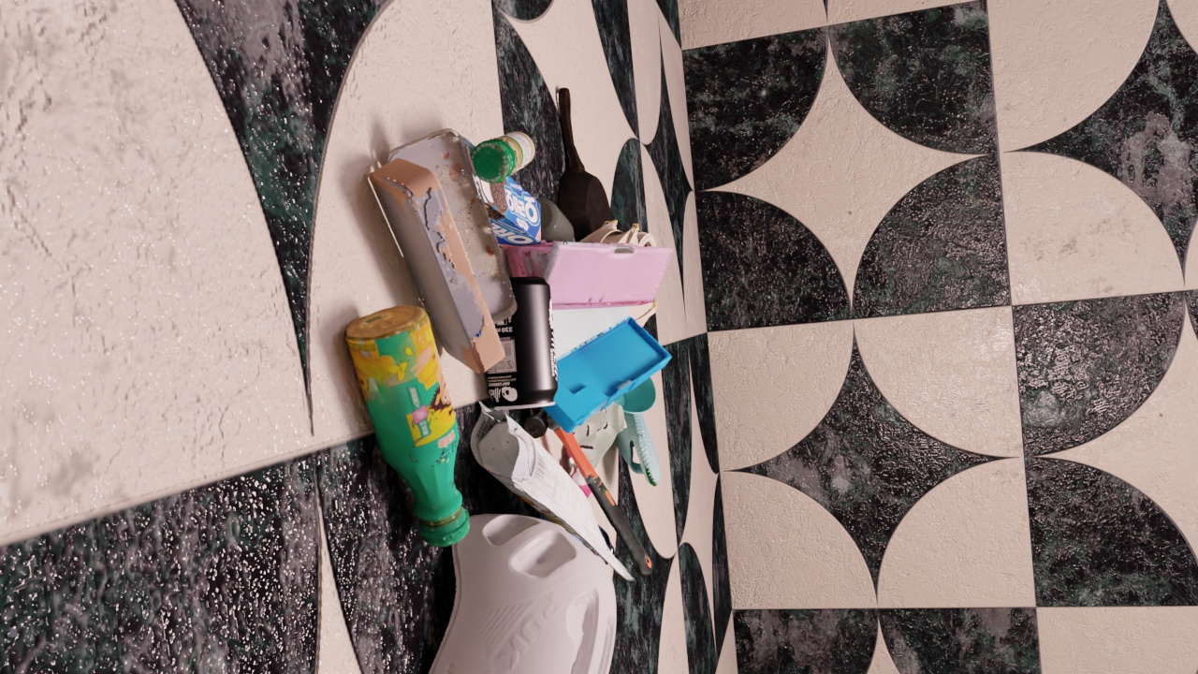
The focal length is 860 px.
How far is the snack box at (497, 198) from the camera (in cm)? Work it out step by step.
Endpoints: (459, 135), (505, 245)
Real size: about 13.0 cm
Size in the image = sqrt((505 - 459)^2 + (245 - 135)^2) = 119 px
Distance from the camera = focal length * real size / size in the image = 860 * 13.0 / 119 = 93.9 cm
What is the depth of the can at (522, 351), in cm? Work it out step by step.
Endpoints: (521, 277), (520, 408)
Real size: about 15.0 cm
Size in the image = sqrt((521 - 520)^2 + (408 - 277)^2) = 131 px
Distance from the camera = focal length * real size / size in the image = 860 * 15.0 / 131 = 98.5 cm
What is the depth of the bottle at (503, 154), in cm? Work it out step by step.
Endpoints: (473, 166), (535, 146)
Real size: about 6.7 cm
Size in the image = sqrt((535 - 473)^2 + (166 - 146)^2) = 65 px
Distance from the camera = focal length * real size / size in the image = 860 * 6.7 / 65 = 88.6 cm
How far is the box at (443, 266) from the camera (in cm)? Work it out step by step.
Endpoints: (407, 143), (501, 360)
Real size: about 22.2 cm
Size in the image = sqrt((501 - 407)^2 + (360 - 143)^2) = 236 px
Distance from the camera = focal length * real size / size in the image = 860 * 22.2 / 236 = 80.9 cm
